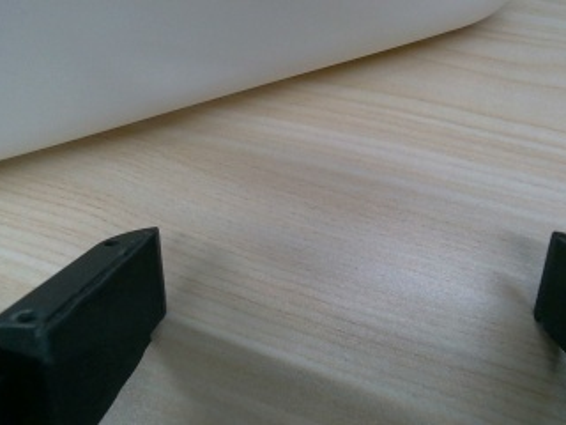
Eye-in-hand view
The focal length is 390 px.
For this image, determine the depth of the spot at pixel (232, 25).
133 millimetres.

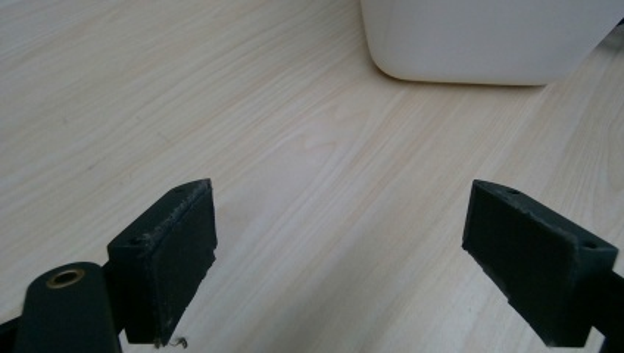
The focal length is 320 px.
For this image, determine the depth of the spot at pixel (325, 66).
275 millimetres.

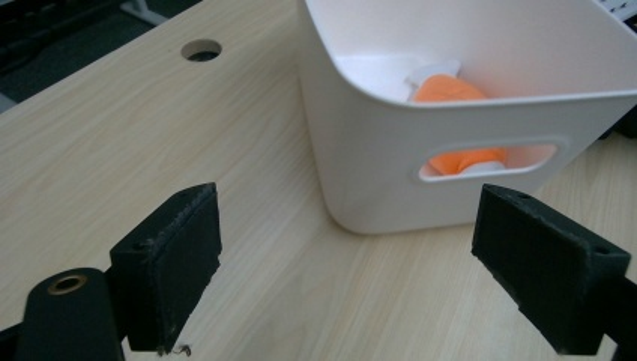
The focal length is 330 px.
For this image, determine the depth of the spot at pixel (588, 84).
219 millimetres.

